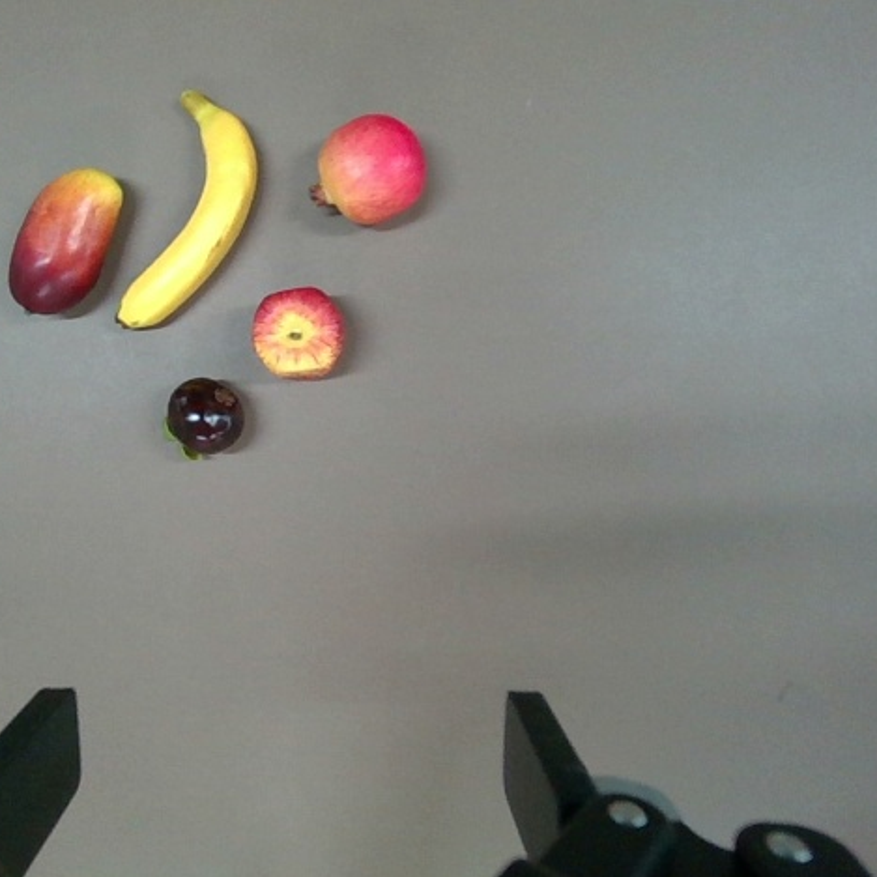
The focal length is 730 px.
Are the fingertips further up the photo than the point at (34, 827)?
Yes.

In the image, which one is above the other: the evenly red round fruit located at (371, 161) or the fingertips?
In the image, the evenly red round fruit located at (371, 161) is above the fingertips.

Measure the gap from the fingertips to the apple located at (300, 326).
Around 39.8 centimetres, I'd say.

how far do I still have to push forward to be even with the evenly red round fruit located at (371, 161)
About 36.4 centimetres.

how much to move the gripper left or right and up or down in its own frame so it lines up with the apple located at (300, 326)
You'd move 1.7 centimetres left and 12.3 centimetres up.

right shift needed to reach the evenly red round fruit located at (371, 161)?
Yes.

